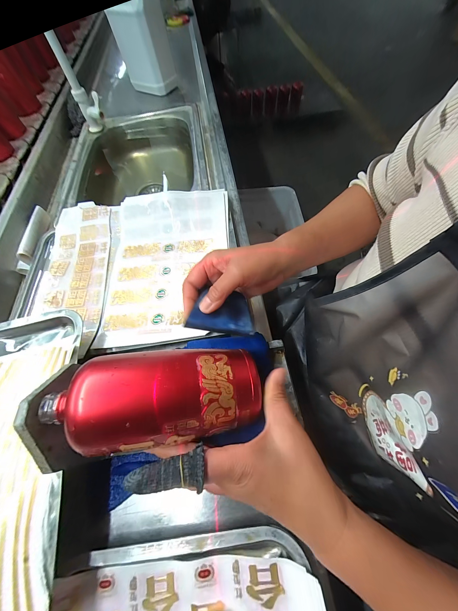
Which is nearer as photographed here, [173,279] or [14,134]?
[173,279]

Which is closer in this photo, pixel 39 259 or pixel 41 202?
pixel 39 259

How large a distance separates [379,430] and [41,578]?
0.329 metres

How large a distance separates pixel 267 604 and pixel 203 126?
2.844 ft

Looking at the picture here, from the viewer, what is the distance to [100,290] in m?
0.382

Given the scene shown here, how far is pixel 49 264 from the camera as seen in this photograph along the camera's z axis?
1.348 ft

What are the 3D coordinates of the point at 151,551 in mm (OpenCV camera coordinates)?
(-76, 243, 217)

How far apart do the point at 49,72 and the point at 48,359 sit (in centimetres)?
119.8

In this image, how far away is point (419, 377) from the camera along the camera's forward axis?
0.165 meters

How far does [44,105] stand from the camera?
28.22 inches

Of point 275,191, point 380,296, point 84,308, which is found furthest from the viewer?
point 275,191

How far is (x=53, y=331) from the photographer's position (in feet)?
1.012

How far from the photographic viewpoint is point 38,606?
0.173 meters

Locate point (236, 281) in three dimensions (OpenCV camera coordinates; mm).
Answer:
(7, -25, 228)

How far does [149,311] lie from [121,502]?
23.5cm

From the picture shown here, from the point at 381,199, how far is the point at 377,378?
0.221 m

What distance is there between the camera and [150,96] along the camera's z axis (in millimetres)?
763

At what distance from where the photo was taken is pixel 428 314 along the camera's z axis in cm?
16.3

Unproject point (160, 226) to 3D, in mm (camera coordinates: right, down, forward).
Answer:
(-131, -151, 423)

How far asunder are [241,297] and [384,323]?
0.467 ft

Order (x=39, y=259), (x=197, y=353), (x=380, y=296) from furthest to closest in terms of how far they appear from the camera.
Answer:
1. (x=39, y=259)
2. (x=197, y=353)
3. (x=380, y=296)

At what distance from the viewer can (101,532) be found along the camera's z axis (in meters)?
0.238

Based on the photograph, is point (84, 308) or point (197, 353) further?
point (84, 308)
